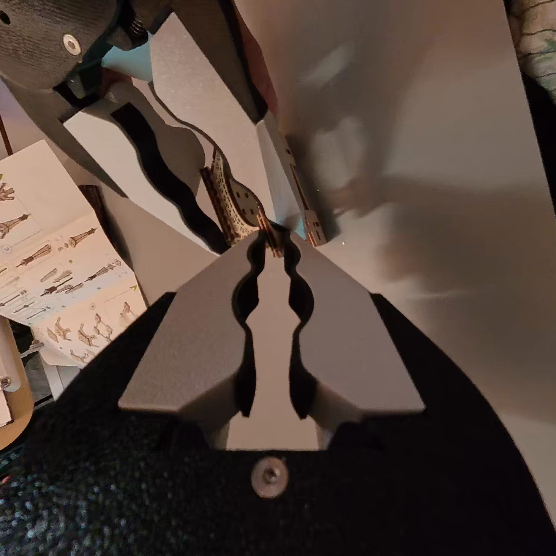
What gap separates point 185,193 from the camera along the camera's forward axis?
155 millimetres

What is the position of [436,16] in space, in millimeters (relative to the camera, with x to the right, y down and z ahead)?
(83, -137, 157)

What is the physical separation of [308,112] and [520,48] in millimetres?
119

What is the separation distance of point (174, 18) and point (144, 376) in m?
0.10

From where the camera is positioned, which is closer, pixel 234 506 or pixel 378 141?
pixel 234 506

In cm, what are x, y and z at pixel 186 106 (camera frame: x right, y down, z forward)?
(-3.4, -6.4, 11.0)

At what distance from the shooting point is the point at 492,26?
0.484 ft

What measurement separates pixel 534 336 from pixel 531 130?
0.11m

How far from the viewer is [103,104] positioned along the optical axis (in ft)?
0.42

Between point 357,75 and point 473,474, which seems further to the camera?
point 357,75

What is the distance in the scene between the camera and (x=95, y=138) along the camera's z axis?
0.422 feet

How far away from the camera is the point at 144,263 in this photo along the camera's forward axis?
340 mm

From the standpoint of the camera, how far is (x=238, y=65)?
9.7cm

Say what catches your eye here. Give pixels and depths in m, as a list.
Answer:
- model (239, 206): 0.170 m

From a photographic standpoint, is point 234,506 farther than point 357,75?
No

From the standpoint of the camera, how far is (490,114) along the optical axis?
0.511 ft

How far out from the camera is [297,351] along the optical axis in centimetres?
7.8

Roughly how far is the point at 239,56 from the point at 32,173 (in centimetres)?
34.3
